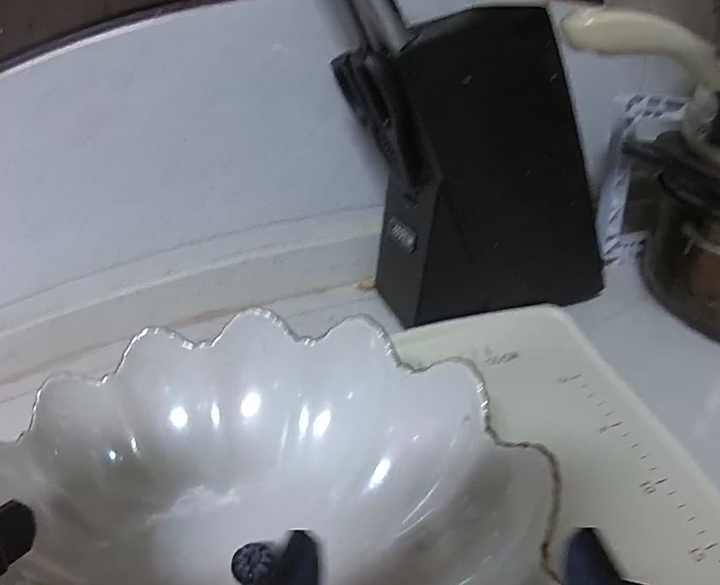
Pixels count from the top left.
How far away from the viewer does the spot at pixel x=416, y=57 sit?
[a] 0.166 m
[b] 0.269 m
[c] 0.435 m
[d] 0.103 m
[b]
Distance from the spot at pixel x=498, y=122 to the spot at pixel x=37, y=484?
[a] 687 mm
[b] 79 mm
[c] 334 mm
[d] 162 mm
[c]
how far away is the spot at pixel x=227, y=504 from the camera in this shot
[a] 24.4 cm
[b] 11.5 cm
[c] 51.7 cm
[a]
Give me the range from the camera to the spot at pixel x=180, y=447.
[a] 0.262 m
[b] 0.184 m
[a]
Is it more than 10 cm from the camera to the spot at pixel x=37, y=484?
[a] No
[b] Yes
[b]
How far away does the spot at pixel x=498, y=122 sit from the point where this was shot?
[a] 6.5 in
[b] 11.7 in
[b]
